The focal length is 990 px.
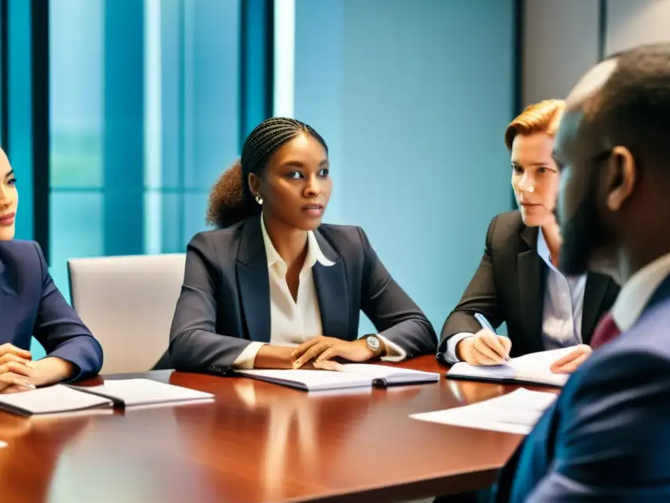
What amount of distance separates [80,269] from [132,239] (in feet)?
6.20

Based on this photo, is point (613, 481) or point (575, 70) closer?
point (613, 481)

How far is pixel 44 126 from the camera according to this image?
4763 millimetres

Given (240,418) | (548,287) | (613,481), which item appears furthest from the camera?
(548,287)

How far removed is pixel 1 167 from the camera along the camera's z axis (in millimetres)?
2680

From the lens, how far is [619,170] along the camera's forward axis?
978 mm

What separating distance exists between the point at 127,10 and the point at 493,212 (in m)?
2.66

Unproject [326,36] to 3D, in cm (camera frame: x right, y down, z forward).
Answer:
(-5, -120, 557)

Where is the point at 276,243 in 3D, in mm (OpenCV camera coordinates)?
(-189, -25, 3214)

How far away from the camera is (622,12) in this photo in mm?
5687

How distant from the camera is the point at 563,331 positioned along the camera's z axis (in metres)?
2.95

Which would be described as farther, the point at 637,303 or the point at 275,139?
the point at 275,139

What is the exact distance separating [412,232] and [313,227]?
2949mm

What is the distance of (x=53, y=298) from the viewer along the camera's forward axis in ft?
9.32

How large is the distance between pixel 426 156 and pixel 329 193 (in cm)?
295

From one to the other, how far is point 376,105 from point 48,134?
6.31 feet

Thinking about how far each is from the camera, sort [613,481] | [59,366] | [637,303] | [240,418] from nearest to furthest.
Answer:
[613,481] < [637,303] < [240,418] < [59,366]

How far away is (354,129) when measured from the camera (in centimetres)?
566

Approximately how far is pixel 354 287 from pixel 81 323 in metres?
0.91

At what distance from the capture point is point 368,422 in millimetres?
1966

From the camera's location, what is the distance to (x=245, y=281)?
307cm

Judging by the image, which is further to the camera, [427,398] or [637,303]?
[427,398]

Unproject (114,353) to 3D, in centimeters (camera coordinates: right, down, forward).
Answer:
(-73, 34, 328)
